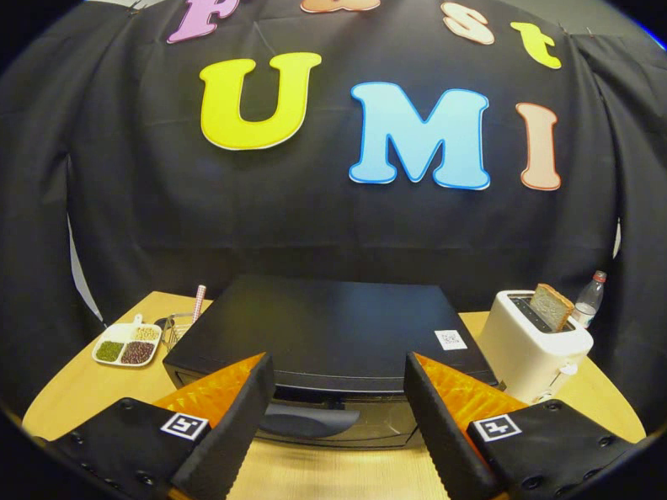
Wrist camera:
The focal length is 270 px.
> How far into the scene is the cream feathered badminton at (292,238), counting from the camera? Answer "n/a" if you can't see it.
n/a
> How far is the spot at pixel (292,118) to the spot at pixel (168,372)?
Approximately 0.592 m.
